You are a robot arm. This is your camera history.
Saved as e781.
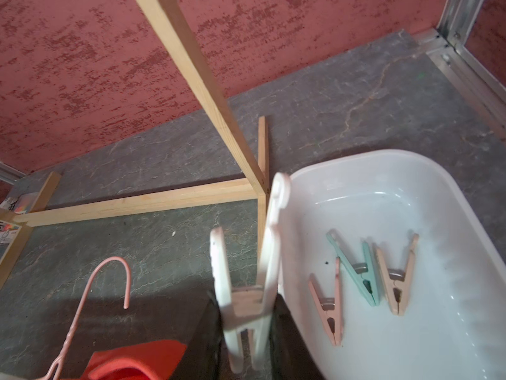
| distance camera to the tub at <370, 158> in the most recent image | 23.5 cm. |
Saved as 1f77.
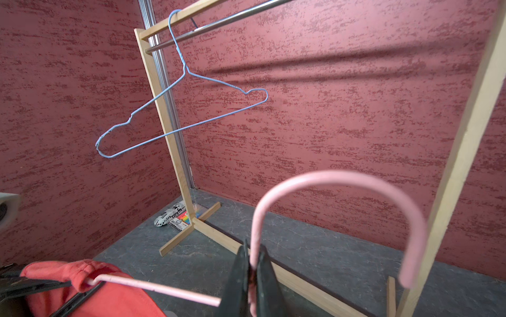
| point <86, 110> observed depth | 58.6 cm. |
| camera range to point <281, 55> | 49.7 cm. |
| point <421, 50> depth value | 35.8 cm. |
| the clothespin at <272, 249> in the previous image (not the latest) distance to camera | 8.4 cm. |
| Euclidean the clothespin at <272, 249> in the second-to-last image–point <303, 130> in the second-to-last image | 31.2 cm. |
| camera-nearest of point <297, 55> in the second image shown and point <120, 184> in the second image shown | Point <297, 55> in the second image shown. |
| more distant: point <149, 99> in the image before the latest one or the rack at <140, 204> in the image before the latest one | Point <149, 99> in the image before the latest one. |
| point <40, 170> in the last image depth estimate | 51.2 cm. |
